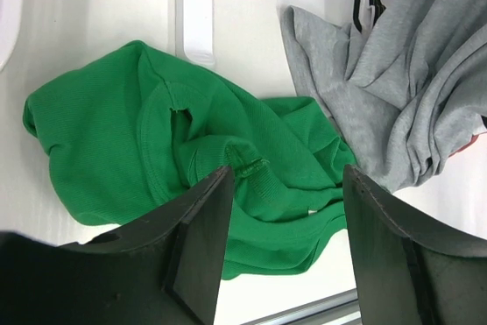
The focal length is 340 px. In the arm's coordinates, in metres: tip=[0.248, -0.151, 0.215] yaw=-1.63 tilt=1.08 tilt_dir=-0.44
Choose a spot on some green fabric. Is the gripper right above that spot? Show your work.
Green fabric: at (133, 126)
Where the gripper would land: (185, 167)
Error right in the image: about -0.035 m
Error up in the image: about 0.032 m
Image right, in the arm's axes = (cos(yaw), sin(yaw)) = (cos(-1.63), sin(-1.63)) = (-0.059, -0.998)
Image up, in the arm's axes = (-sin(yaw), cos(yaw)) = (0.998, -0.059)
Move = error right * image right + error up * image up = -0.035 * (-0.059, -0.998) + 0.032 * (0.998, -0.059) = (0.034, 0.033) m
Goal = tip + move = (0.248, -0.151) + (0.034, 0.033) = (0.282, -0.118) m
Length of the move = sqrt(0.034^2 + 0.033^2) = 0.047 m
Lined up (within 0.02 m)? 0.047 >= 0.02, so no
